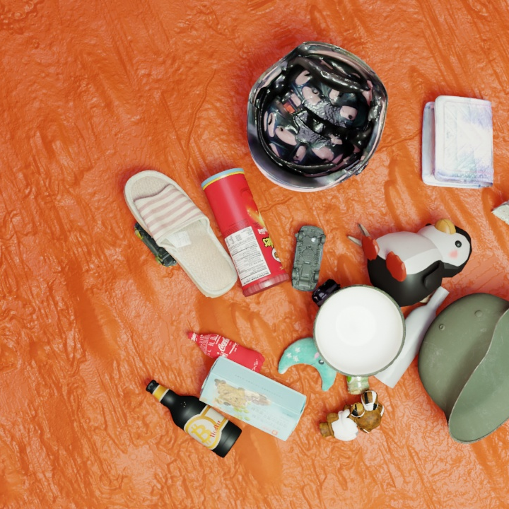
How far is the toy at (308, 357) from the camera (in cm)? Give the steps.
Endpoints: (283, 351), (336, 372)
Actual size ≈ 10.2 cm
Size in the image = √((336 − 283)² + (372 − 351)²) = 57 px
Focal length ≈ 650 px
Distance = focal length × actual size ÷ size in the image = 650 × 10.2 ÷ 57 = 116.3 cm
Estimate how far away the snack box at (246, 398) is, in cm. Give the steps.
Endpoints: (206, 377), (299, 421)
Actual size ≈ 17.8 cm
Size in the image = √((299 − 206)² + (421 − 377)²) = 103 px
Distance = focal length × actual size ÷ size in the image = 650 × 17.8 ÷ 103 = 112.3 cm
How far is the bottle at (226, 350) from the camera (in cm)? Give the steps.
Endpoints: (187, 336), (264, 360)
Actual size ≈ 14.3 cm
Size in the image = √((264 − 187)² + (360 − 336)²) = 81 px
Distance = focal length × actual size ÷ size in the image = 650 × 14.3 ÷ 81 = 114.8 cm
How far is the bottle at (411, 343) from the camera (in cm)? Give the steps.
Endpoints: (440, 287), (387, 386)
Actual size ≈ 19.8 cm
Size in the image = √((440 − 387)² + (386 − 287)²) = 112 px
Distance = focal length × actual size ÷ size in the image = 650 × 19.8 ÷ 112 = 114.9 cm
